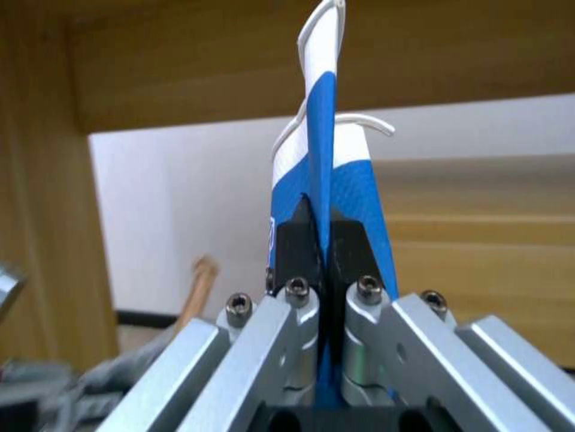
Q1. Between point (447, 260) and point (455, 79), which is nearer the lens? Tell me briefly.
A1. Point (447, 260), by the look of it.

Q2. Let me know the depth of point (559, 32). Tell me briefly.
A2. Roughly 45.3cm.

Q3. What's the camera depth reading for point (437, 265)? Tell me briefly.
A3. It's roughly 22.9cm from the lens.

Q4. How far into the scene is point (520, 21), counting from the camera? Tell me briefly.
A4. It's about 45.7cm away.

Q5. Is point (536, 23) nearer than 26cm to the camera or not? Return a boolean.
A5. False

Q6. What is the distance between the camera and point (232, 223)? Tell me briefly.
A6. Approximately 88.2cm.

